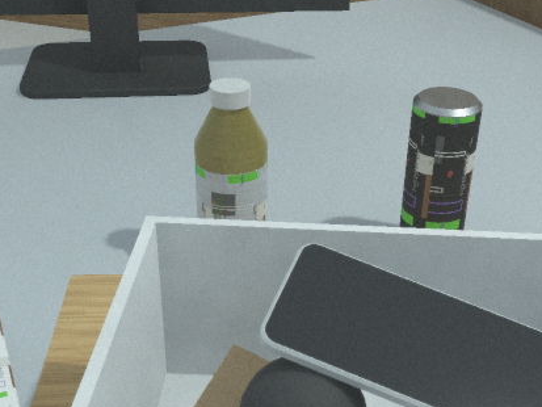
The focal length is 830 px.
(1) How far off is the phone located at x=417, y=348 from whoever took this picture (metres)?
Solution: Close to 0.415 m.
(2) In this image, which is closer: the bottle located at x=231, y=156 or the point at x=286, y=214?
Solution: The bottle located at x=231, y=156 is closer.
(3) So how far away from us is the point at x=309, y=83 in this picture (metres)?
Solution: Its depth is about 1.024 m.
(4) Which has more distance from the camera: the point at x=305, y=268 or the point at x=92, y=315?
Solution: The point at x=92, y=315 is farther.
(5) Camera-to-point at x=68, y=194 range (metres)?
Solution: Looks like 0.774 m.
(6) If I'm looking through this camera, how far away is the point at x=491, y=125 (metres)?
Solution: The camera is 0.923 m from the point at x=491, y=125.
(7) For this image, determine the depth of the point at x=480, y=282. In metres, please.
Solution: It's 0.503 m away.
